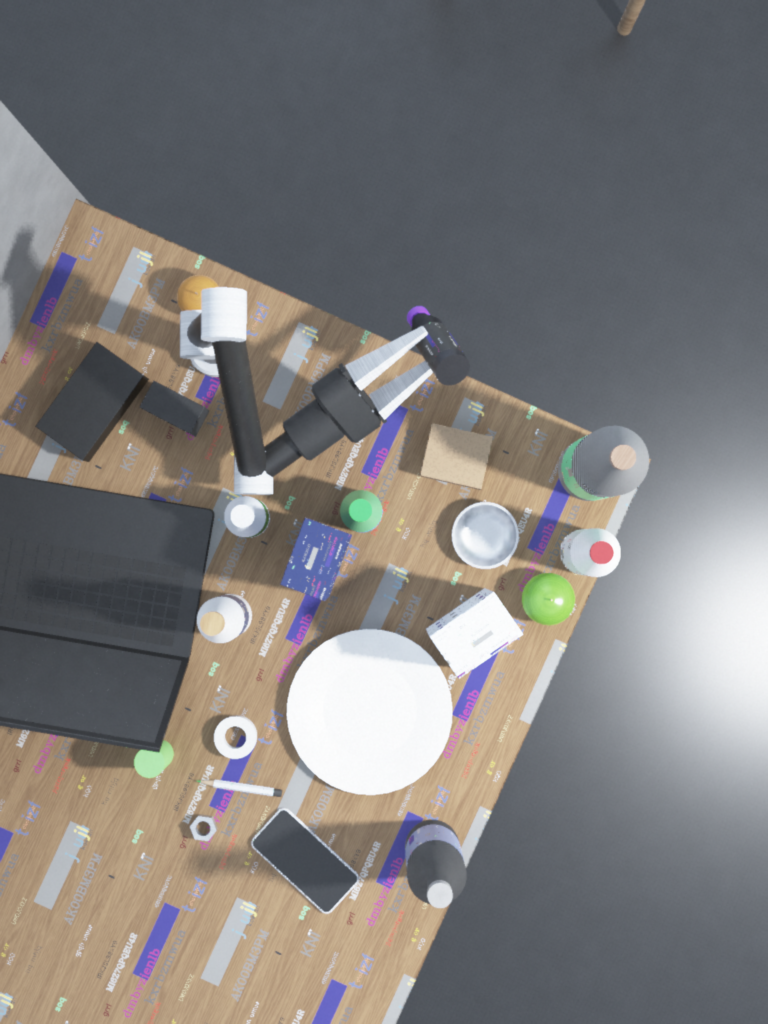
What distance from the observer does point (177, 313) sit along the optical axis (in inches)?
85.66

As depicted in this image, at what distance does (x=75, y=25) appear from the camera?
308.5 cm

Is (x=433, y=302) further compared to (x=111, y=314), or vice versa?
(x=433, y=302)

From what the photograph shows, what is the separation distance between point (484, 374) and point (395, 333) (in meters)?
0.19

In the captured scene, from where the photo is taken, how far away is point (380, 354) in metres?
2.04

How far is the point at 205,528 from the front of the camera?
7.078 ft

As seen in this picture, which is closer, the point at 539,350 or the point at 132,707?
the point at 132,707

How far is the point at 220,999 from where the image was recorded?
7.072 ft

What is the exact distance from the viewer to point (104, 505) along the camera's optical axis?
2.16 meters

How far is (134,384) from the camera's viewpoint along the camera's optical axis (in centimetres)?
212.4

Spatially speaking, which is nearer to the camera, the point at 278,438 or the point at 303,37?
the point at 278,438

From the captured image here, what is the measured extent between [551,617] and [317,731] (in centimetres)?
36.2

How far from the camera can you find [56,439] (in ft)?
6.96

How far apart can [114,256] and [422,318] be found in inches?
18.04

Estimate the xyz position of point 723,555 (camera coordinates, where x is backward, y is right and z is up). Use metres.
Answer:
(-3.063, 0.670, -0.086)

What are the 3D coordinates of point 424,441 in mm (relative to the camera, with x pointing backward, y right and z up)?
(-2172, 57, 99)

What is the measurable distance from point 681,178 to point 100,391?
1.46 metres
